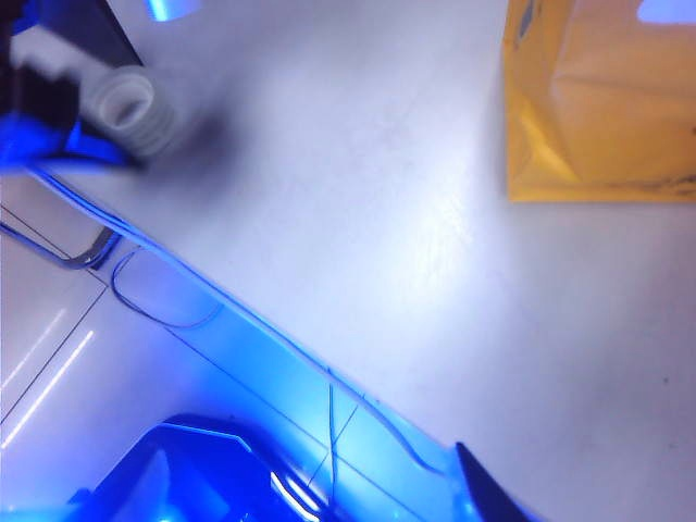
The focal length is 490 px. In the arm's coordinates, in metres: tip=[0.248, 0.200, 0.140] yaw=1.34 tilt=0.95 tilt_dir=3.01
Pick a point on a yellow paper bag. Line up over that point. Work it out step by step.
Yellow paper bag: pixel (599, 110)
Spot straight below the gripper: (375, 460)
Error right in the image ≈ 0.077 m
Error up in the image ≈ 0.097 m
Image right, in the arm's axes = (cos(yaw), sin(yaw)) = (cos(1.34), sin(1.34)) = (0.229, 0.973)
Image up, in the arm's axes = (-sin(yaw), cos(yaw)) = (-0.973, 0.229)
Move = error right · image right + error up · image up = 0.077 · (0.229, 0.973) + 0.097 · (-0.973, 0.229) = (-0.077, 0.097) m
Goal = tip + move = (0.248, 0.200) + (-0.077, 0.097) = (0.171, 0.297) m
Distance to move = √((-0.077)² + 0.097²) = 0.124 m
Lined up already (within 0.02 m)? 0.124 ≥ 0.02, so no
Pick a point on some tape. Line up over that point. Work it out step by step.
Tape: pixel (129, 110)
Spot straight below the gripper: (375, 460)
Error right in the image ≈ -0.135 m
Error up in the image ≈ 0.176 m
Image right, in the arm's axes = (cos(yaw), sin(yaw)) = (cos(1.34), sin(1.34)) = (0.229, 0.973)
Image up, in the arm's axes = (-sin(yaw), cos(yaw)) = (-0.973, 0.229)
Move = error right · image right + error up · image up = -0.135 · (0.229, 0.973) + 0.176 · (-0.973, 0.229) = (-0.202, -0.091) m
Goal = tip + move = (0.248, 0.200) + (-0.202, -0.091) = (0.046, 0.109) m
Distance to move = √((-0.202)² + (-0.091)²) = 0.222 m
Lined up already (within 0.02 m)? 0.222 ≥ 0.02, so no
